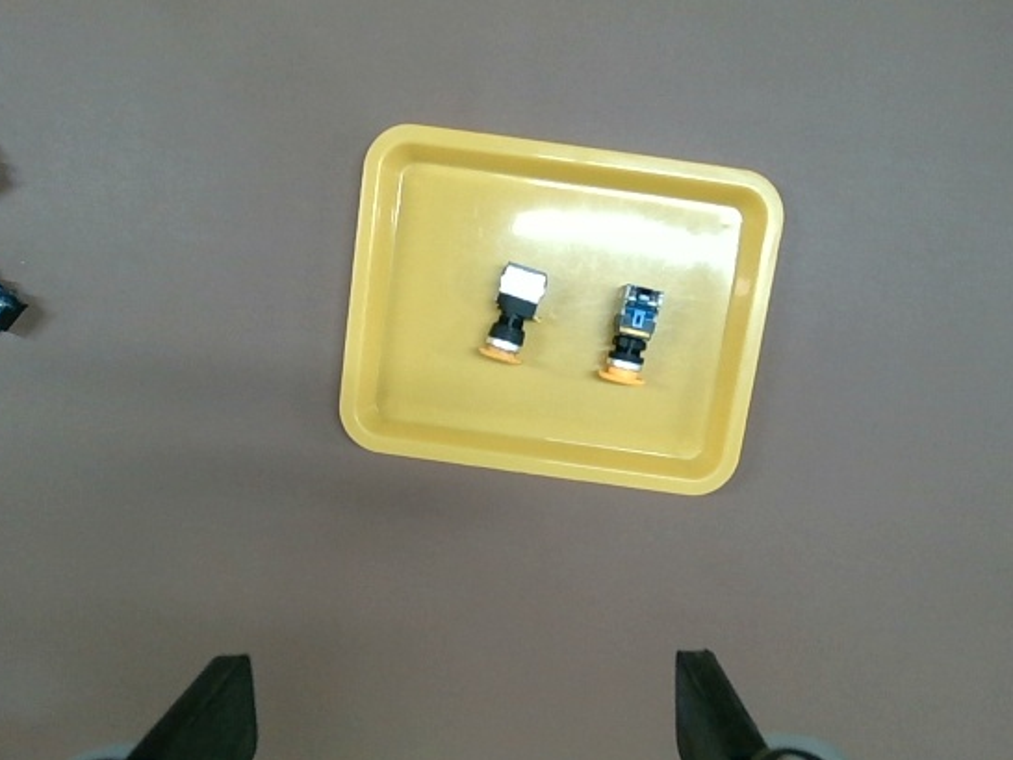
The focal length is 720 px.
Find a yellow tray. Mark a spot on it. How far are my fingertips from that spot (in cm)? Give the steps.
Where the fingertips would meet: at (465, 664), depth ≈ 16.4 cm
Yellow tray: at (457, 204), depth ≈ 59.2 cm
Forward = object depth − fingertip depth = 59.2 − 16.4 = 42.8 cm
Right of the fingertips ≈ -3.5 cm
Down from the fingertips ≈ -22.4 cm
Total distance = √(forward² + right² + down²) = √(42.8² + (-3.5)² + (-22.4)²) = 48.4 cm
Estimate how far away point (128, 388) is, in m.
0.625
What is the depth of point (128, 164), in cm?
59.6
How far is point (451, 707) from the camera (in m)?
0.658
